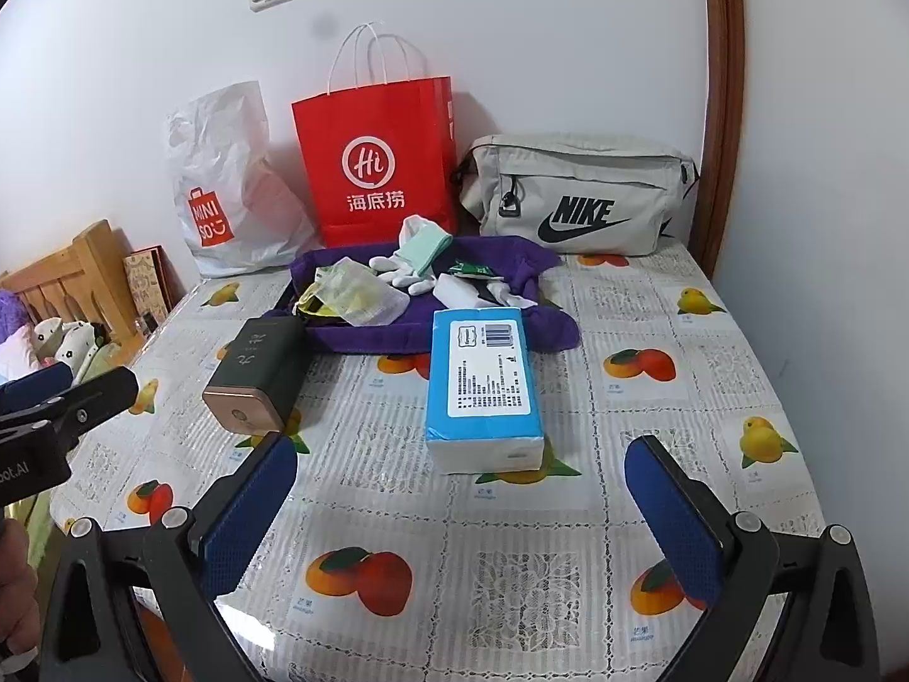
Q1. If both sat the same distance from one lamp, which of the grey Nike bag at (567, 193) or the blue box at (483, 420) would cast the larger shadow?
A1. the grey Nike bag

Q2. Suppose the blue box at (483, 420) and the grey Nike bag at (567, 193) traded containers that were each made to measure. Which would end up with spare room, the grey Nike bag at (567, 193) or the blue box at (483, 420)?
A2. the blue box

